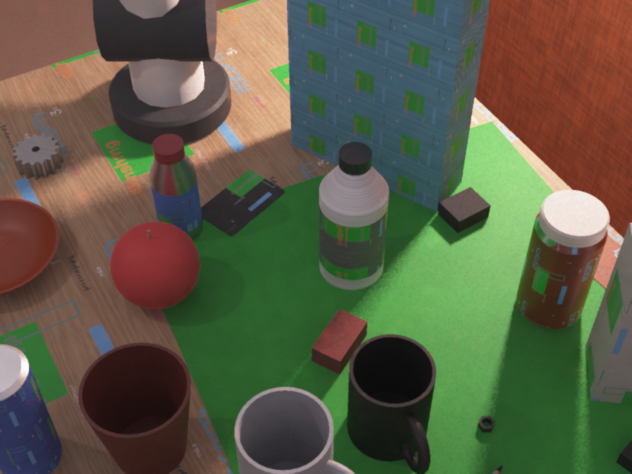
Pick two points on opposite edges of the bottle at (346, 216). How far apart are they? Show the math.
True size ≈ 6.2 cm
Endpoints: (319, 216), (386, 216)
Size in pixels = 386 − 319 = 67 px
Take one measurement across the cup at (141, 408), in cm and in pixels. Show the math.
True size ≈ 8.4 cm
Endpoints: (80, 408), (189, 408)
Size in pixels = 189 − 80 = 109 px
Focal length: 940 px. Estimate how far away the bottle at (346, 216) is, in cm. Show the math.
Distance from the camera = focal length × true size ÷ size in pixels = 940 × 6.2 ÷ 67 = 87.0 cm
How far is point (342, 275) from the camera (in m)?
0.915
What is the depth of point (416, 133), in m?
0.940
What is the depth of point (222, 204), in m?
1.008
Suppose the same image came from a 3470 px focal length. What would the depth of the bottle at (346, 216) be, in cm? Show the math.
Distance from the camera = focal length × true size ÷ size in pixels = 3470 × 6.2 ÷ 67 = 321.1 cm
